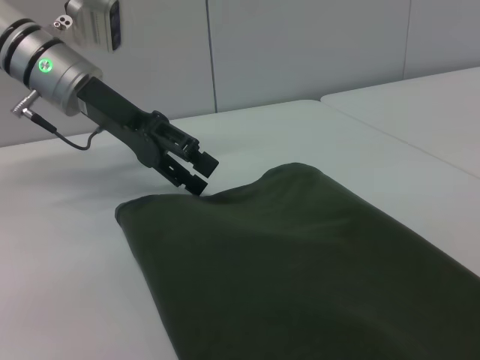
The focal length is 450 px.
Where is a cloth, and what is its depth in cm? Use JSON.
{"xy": [300, 262], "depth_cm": 37.9}
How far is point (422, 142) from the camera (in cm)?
60.5
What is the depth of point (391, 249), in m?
0.391
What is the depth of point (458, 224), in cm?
42.1
